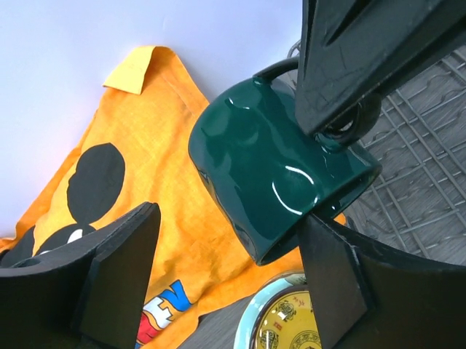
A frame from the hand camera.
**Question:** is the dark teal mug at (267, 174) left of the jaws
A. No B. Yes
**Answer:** A

